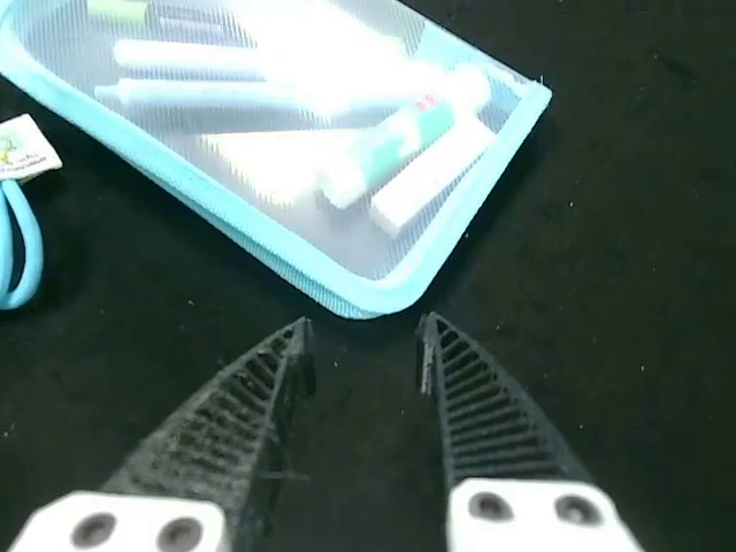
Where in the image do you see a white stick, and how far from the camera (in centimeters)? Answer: x=432, y=174, 22.9 cm
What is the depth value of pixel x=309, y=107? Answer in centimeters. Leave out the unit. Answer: 24.0
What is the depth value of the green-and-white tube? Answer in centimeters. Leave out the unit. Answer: 23.3
